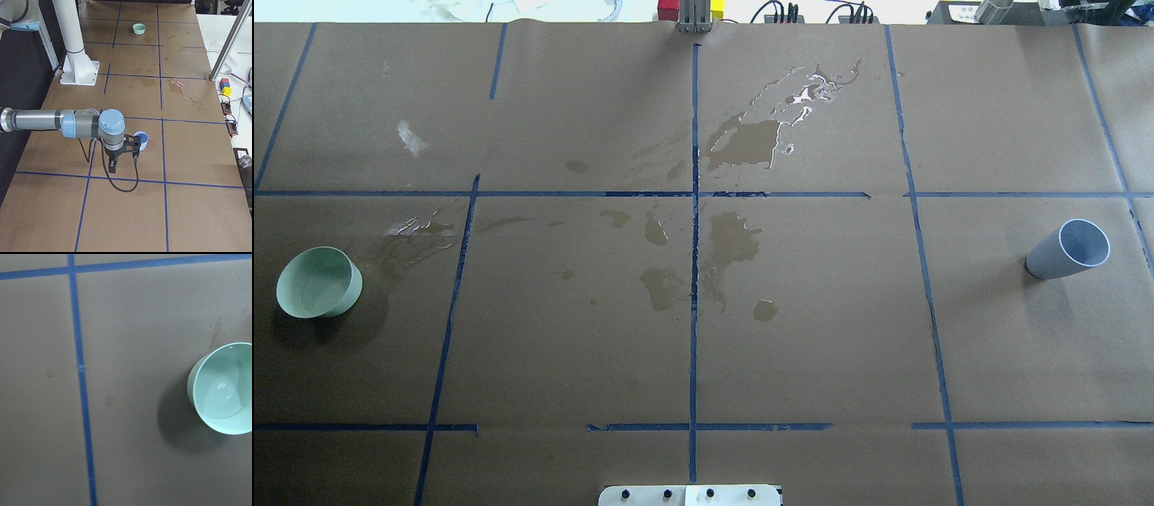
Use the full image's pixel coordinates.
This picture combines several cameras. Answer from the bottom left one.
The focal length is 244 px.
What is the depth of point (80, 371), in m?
0.342
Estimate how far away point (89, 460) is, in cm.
35.4
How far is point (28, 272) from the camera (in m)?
0.326
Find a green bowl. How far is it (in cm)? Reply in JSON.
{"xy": [225, 388], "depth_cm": 35.0}
